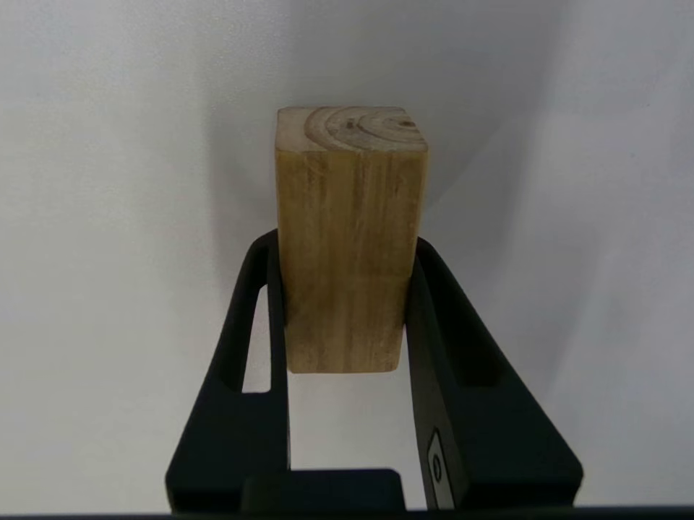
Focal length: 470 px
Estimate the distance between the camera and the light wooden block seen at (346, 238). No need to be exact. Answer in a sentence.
The depth is 0.10 meters.
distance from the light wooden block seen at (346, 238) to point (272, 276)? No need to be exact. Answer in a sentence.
I get 0.02 meters.
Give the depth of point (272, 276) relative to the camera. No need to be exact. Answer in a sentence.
It's 0.10 meters away.
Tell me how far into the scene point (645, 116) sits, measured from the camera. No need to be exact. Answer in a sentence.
Its depth is about 0.12 meters.
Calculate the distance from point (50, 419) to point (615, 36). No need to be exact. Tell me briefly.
0.21 meters
